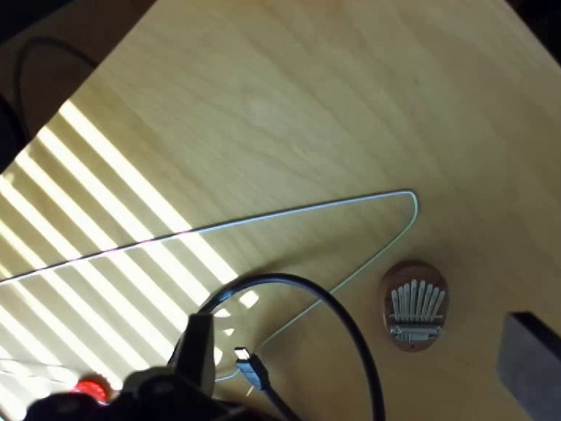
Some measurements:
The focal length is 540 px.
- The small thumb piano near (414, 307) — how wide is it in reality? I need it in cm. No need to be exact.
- 5 cm
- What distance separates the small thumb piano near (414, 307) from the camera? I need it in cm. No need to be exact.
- 40 cm
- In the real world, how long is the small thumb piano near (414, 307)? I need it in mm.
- 71 mm
